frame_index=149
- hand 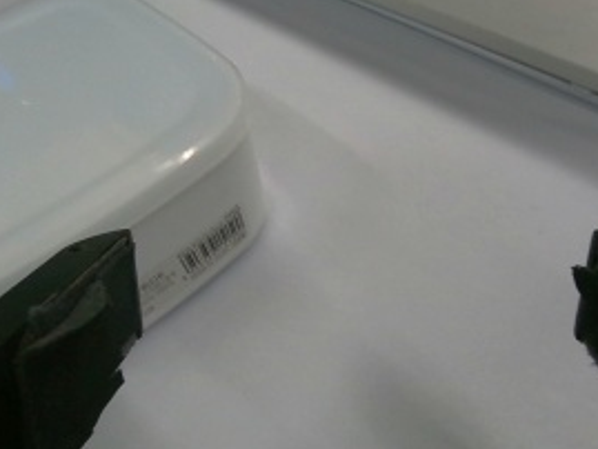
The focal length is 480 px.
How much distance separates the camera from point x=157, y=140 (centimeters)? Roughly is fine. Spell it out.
Fourteen centimetres
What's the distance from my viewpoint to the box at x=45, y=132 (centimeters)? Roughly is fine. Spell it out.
Fifteen centimetres
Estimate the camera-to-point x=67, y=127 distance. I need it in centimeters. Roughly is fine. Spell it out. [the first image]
Fifteen centimetres
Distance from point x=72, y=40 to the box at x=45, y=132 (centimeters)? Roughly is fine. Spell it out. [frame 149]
Four centimetres
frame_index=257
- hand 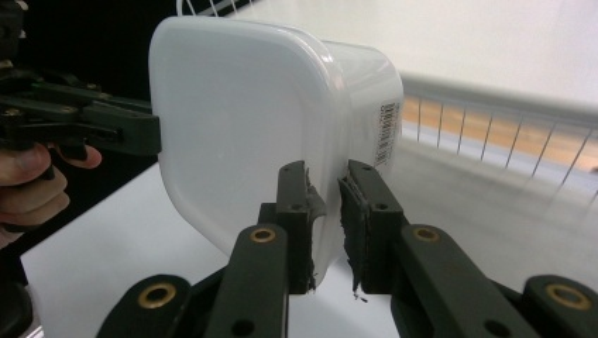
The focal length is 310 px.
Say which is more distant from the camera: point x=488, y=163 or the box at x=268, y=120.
Point x=488, y=163
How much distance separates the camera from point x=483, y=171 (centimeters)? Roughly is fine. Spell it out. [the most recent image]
Thirty-four centimetres
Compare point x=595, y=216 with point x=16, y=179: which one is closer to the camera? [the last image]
Point x=16, y=179
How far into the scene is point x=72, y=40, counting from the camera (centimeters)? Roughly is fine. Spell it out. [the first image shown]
Seventeen centimetres
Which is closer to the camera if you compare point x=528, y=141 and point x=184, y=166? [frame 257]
Point x=184, y=166
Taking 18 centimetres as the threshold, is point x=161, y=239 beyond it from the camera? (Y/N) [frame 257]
Y
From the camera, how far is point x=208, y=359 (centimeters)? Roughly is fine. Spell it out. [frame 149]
Seventeen centimetres
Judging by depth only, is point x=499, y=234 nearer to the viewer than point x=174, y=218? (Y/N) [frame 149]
N
